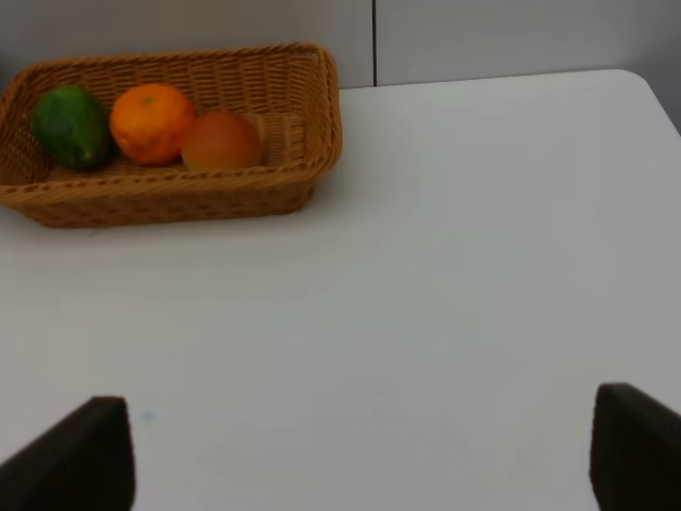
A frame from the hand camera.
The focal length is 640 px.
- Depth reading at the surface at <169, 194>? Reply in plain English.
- It's roughly 19.3 inches from the lens.
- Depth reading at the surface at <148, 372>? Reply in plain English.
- It's roughly 17.8 inches from the lens.
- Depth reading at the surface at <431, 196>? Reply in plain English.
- It's roughly 21.9 inches from the lens.
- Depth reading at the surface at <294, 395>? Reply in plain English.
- It's roughly 17.0 inches from the lens.
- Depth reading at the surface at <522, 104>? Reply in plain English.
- It's roughly 25.2 inches from the lens.
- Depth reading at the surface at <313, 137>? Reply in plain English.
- It's roughly 22.3 inches from the lens.
